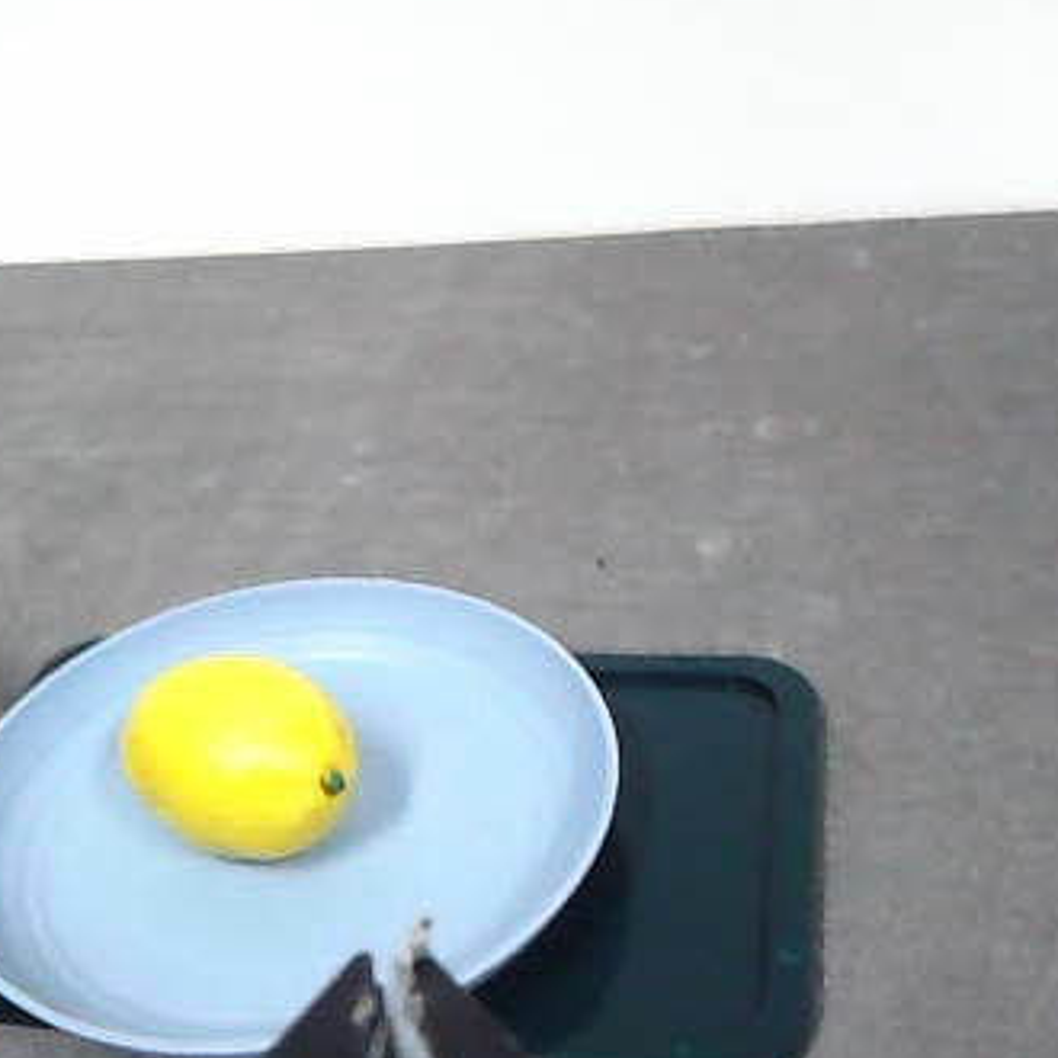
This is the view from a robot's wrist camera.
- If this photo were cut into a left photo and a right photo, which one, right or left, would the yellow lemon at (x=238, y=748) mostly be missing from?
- Right.
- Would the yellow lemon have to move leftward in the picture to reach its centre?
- No.
